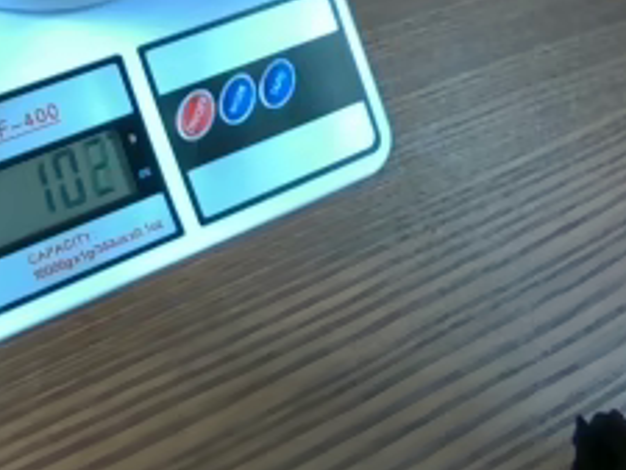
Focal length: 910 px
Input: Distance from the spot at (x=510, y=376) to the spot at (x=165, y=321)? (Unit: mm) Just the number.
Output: 124
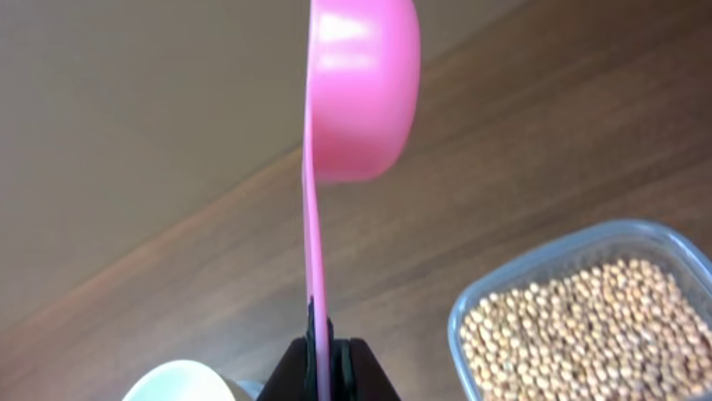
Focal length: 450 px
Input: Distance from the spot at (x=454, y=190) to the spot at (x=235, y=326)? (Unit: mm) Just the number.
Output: 281
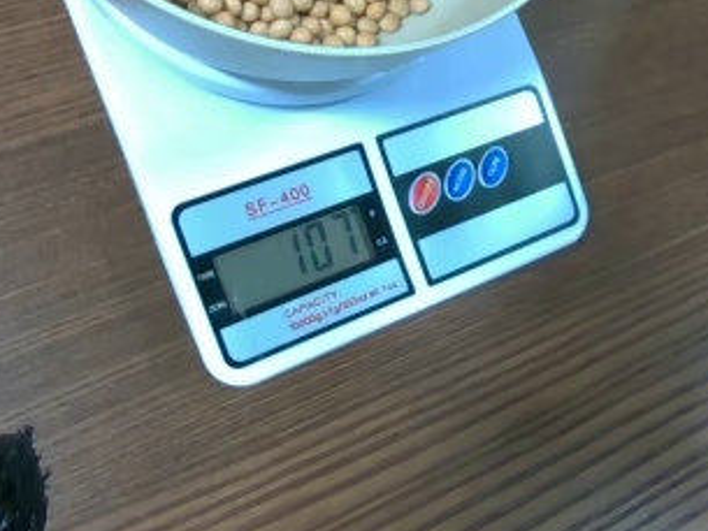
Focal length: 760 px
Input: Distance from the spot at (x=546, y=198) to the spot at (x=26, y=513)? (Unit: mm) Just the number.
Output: 220
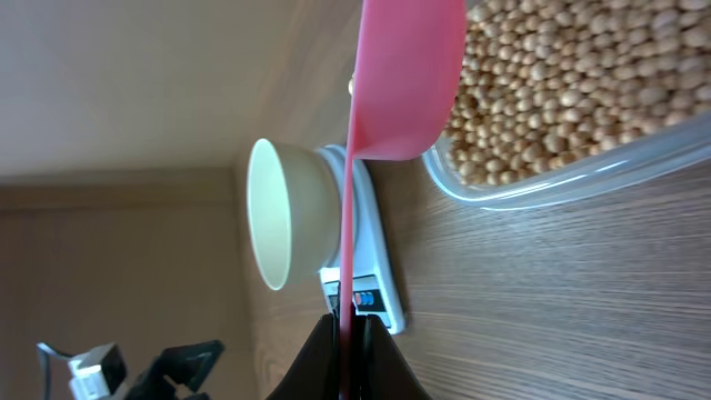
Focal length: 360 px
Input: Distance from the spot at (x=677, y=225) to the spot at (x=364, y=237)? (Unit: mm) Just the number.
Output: 249
